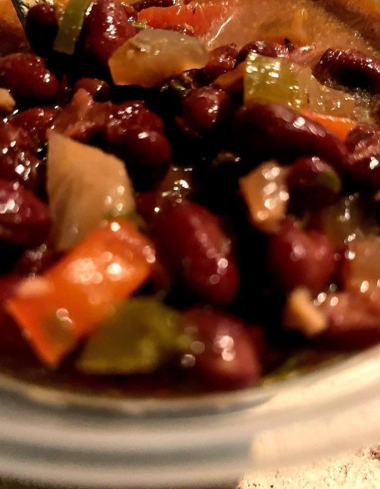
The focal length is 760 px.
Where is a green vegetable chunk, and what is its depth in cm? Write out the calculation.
Pixel: (134, 339)
Opposite edges: (77, 363), (180, 320)
Apparent span = √((180 − 77)² + (363 − 320)²) = 112 px
Real span ≈ 1.4 cm
Distance = focal length × real span / apparent span = 760 × 1.4 / 112 = 9.5 cm
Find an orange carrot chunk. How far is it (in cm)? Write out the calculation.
Pixel: (82, 289)
Opposite edges: (27, 337), (141, 234)
Apparent span = √((141 − 27)² + (337 − 234)²) = 154 px
Real span ≈ 1.9 cm
Distance = focal length × real span / apparent span = 760 × 1.9 / 154 = 9.4 cm
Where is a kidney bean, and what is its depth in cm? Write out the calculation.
Pixel: (285, 135)
Opposite edges: (234, 120), (346, 153)
Apparent span = √((346 − 234)² + (153 − 120)²) = 117 px
Real span ≈ 1.7 cm
Distance = focal length × real span / apparent span = 760 × 1.7 / 117 = 11.0 cm
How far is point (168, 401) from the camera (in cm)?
10.0
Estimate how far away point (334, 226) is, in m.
0.110
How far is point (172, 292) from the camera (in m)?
0.102
